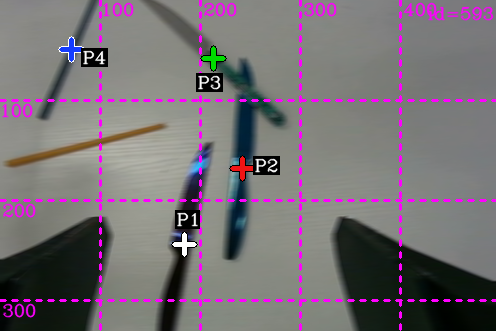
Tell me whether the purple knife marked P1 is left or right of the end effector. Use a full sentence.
Aligning the TCP with the purple knife marked P1 requires a shift to the left.
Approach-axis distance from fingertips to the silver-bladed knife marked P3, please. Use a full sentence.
The remaining forward travel before the fingers are even with the silver-bladed knife marked P3 is 28.5 centimeters.
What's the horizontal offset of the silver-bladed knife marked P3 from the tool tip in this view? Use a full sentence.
Centering the tool tip on the silver-bladed knife marked P3 calls for a sideways translation of 0.7 centimeters left.
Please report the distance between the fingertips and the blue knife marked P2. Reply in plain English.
Straight-line range from the fingertips to the blue knife marked P2: 25.3 centimeters.
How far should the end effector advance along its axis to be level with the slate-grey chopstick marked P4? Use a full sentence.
In the pointing direction, the distance still to close between the jaws and the slate-grey chopstick marked P4 is 32.3 centimeters.
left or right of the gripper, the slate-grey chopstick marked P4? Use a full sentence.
Relative to the gripper, the slate-grey chopstick marked P4 is on the left.
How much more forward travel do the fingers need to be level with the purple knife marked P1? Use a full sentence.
Looking down the gripper's axis, the fingertips are behind the purple knife marked P1 by 12.2 centimeters.
